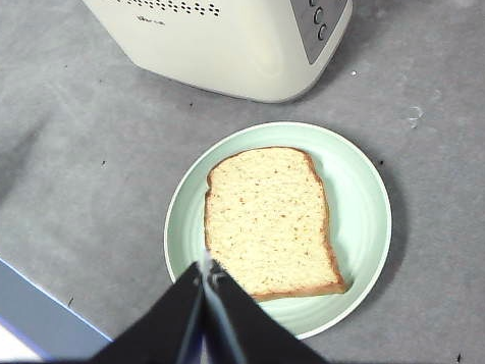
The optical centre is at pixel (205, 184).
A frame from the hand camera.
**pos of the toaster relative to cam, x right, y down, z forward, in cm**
(2.1, -13.0, 35.9)

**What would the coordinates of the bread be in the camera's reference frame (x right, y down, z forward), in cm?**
(5.4, 2.4, 41.0)

